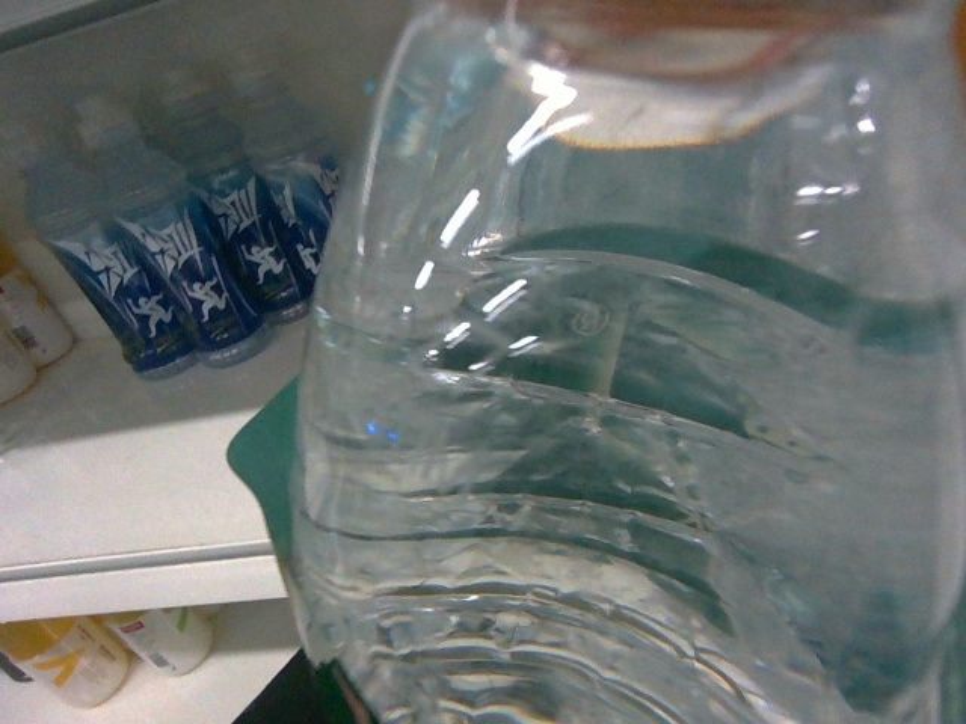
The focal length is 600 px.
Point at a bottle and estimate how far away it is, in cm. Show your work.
Position in the image: (162, 222)
Endpoints: (94, 95), (238, 362)
Span in pixels = √((238 − 94)² + (362 − 95)²) = 303 px
Real span ≈ 25.0 cm
Distance from the camera = focal length × real span ÷ span in pixels = 600 × 25.0 ÷ 303 = 49.5 cm
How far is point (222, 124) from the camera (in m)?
0.494
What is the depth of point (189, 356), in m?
0.556
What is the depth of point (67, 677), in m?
0.609
